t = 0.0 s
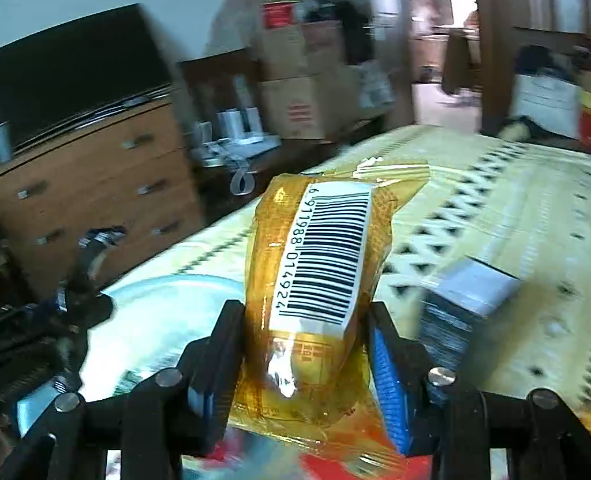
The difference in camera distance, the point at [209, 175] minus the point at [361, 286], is 1321 mm.
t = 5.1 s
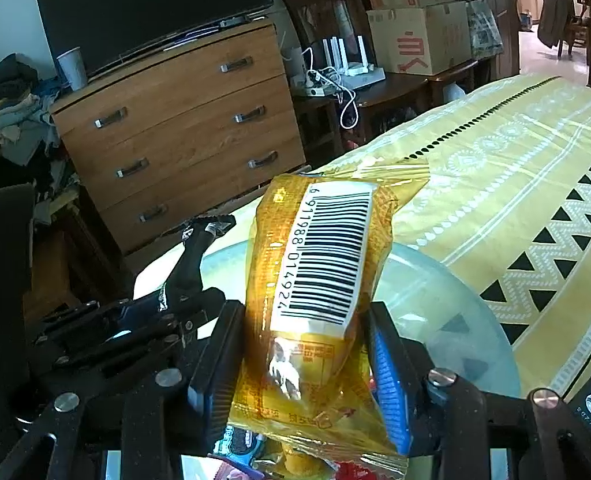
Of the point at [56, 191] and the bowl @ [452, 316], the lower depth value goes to the bowl @ [452, 316].
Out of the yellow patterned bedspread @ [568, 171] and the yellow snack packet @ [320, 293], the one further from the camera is the yellow patterned bedspread.
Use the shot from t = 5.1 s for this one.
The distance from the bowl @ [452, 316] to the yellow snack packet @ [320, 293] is 224 mm.
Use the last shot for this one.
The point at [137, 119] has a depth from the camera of 934 mm.
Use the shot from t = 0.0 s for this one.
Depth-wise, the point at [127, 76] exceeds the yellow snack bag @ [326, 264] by 1091 mm.
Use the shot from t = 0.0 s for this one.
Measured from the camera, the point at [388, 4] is 1949 mm away.
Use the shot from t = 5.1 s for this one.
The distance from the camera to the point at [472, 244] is 461 mm.
